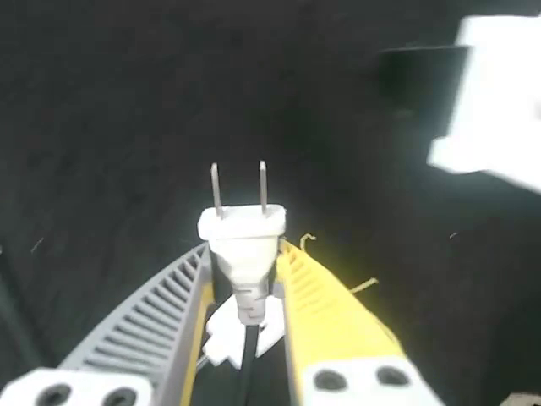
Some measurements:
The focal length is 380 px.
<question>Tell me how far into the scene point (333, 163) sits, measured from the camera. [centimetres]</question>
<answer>In this image, the depth of point (333, 163) is roughly 25 centimeters.</answer>
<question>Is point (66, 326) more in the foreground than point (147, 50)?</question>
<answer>yes</answer>
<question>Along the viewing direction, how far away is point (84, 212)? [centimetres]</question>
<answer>Measured from the camera, point (84, 212) is 22 centimeters away.</answer>
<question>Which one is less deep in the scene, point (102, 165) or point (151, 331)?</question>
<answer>Between point (151, 331) and point (102, 165), the nearer to the camera turns out to be point (151, 331).</answer>
